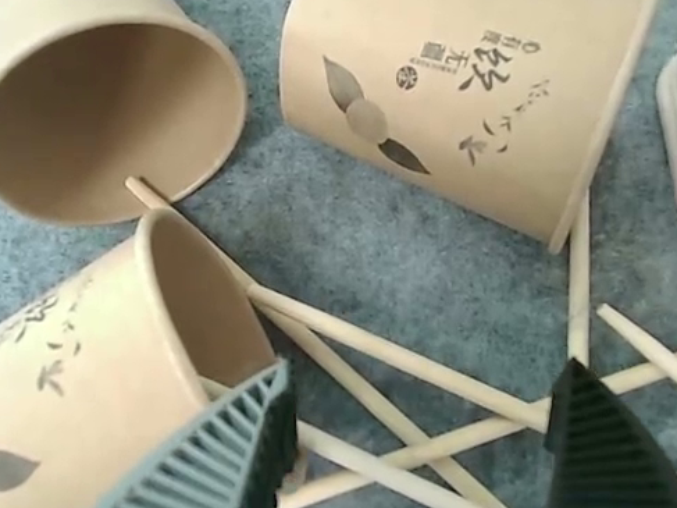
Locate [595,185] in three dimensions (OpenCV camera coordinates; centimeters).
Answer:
(8.0, -2.1, 19.5)

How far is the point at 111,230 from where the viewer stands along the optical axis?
0.203 meters

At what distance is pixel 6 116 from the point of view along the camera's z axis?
0.589 feet

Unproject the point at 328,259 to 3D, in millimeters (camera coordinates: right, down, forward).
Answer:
(-3, 2, 194)

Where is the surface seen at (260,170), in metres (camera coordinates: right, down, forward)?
(-0.025, -0.027, 0.205)

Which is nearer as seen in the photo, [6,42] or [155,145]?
[6,42]

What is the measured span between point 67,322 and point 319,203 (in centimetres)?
9.2

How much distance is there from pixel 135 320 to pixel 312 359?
0.245 feet

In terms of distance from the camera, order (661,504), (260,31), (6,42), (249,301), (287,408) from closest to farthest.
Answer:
(661,504)
(287,408)
(6,42)
(249,301)
(260,31)

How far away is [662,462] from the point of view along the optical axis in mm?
92

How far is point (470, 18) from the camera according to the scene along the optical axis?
14.6 cm

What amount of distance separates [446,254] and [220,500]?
0.120 metres

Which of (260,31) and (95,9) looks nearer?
(95,9)

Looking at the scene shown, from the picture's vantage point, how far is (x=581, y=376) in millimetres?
117

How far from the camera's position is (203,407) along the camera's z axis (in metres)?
0.115

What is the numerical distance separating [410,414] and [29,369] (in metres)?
0.099

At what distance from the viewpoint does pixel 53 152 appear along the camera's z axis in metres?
0.198

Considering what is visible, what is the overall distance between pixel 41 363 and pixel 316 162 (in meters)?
0.107

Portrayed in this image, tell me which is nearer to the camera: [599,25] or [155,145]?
[599,25]

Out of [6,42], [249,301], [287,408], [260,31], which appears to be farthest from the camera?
[260,31]

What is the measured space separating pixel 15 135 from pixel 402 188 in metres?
0.114

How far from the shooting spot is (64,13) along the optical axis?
0.143 meters

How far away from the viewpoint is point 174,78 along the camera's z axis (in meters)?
0.208
